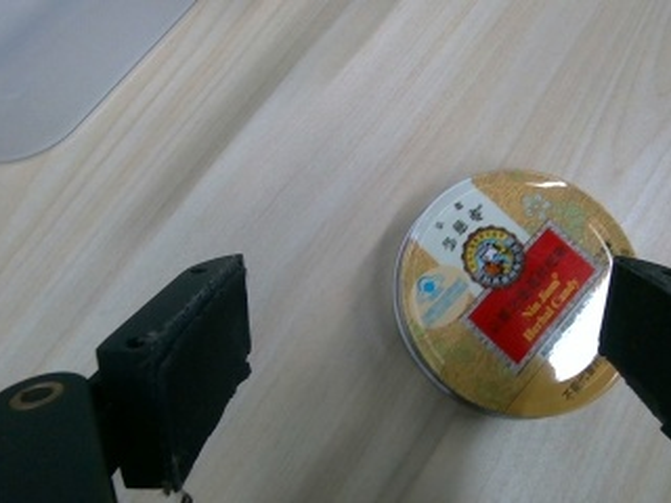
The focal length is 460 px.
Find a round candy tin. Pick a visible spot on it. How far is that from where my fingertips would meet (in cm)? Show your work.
Where the fingertips would meet: pixel (424, 282), depth ≈ 11.4 cm
Round candy tin: pixel (514, 242), depth ≈ 13.0 cm
Ahead = object depth − fingertip depth = 13.0 − 11.4 = 1.6 cm
Right of the fingertips ≈ 2.7 cm
Down from the fingertips ≈ -1.0 cm
Straight-line distance = √(ahead² + right² + down²) = √(1.6² + 2.7² + (-1.0)²) = 3.3 cm
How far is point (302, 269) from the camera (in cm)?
14.8
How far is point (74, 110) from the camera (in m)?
0.155
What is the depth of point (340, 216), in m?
0.153
